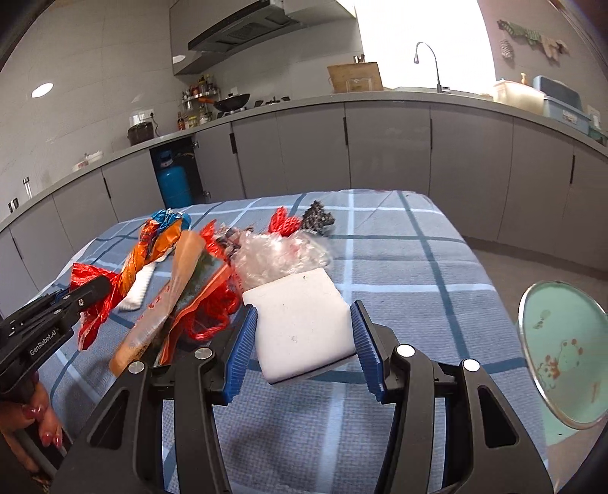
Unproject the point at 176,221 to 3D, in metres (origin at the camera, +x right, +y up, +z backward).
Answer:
(-0.126, 0.028, -0.214)

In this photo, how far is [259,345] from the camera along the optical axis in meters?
0.106

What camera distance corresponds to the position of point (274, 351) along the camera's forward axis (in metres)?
0.103

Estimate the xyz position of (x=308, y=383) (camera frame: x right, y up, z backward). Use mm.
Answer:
(6, -100, -156)

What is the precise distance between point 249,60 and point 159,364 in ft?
7.666

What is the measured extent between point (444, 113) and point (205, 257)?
3.636 feet

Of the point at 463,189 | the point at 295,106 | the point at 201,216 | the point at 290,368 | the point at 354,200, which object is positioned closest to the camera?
the point at 290,368

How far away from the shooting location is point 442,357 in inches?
5.89

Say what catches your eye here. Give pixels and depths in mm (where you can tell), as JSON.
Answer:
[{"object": "long orange packet", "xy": [160, 304], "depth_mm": 176}, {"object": "round green lid", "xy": [562, 353]}, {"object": "blue gas cylinder", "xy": [173, 186], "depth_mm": 1648}, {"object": "crumpled clear bag", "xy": [281, 255]}, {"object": "white foam block", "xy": [304, 323], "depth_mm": 113}]

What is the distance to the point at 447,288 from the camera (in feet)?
0.700

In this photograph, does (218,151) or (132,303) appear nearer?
(132,303)

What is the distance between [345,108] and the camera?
3.303 ft

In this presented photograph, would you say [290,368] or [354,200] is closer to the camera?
[290,368]

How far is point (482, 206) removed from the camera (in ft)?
2.901

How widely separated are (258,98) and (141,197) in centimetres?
130.1

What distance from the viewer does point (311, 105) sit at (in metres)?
1.081

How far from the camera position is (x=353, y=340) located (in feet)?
0.353

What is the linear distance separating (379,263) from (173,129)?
2.434 meters
